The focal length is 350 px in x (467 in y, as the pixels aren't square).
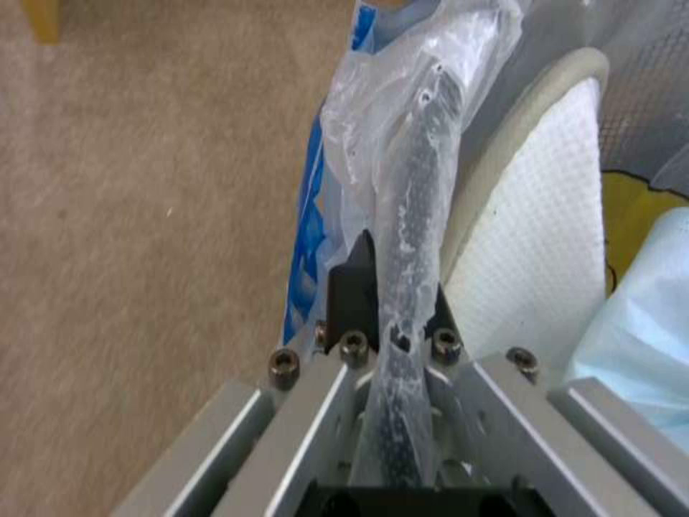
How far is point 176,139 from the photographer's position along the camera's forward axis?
1.507 feet

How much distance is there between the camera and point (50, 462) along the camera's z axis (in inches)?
12.50

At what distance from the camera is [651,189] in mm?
171

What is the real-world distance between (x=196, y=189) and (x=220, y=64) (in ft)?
0.557

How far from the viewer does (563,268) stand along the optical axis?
13.9cm

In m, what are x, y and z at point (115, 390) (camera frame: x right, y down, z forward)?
(-0.231, 0.099, 0.350)

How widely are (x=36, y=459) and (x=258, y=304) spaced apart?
0.227 metres

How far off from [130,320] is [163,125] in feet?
0.663

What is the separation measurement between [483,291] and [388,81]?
71mm

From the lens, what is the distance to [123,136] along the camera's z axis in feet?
1.449

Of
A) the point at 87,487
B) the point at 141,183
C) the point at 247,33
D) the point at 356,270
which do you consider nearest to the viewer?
the point at 356,270

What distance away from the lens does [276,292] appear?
42.7 cm

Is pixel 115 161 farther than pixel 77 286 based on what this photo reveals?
Yes

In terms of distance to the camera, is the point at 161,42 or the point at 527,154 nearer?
the point at 527,154

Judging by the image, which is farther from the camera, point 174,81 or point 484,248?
point 174,81

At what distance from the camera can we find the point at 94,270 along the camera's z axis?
380mm

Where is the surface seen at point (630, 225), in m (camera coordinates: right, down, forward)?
(0.146, -0.013, 0.180)

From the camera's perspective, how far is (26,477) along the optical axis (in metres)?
0.310

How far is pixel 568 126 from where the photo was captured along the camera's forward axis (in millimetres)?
123

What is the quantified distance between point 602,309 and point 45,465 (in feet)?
1.426

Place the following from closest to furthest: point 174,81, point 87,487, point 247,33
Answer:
point 87,487 → point 174,81 → point 247,33

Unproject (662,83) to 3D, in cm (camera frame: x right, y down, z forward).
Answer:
(13.4, -5.6, 14.8)

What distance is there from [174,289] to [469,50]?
37.5cm
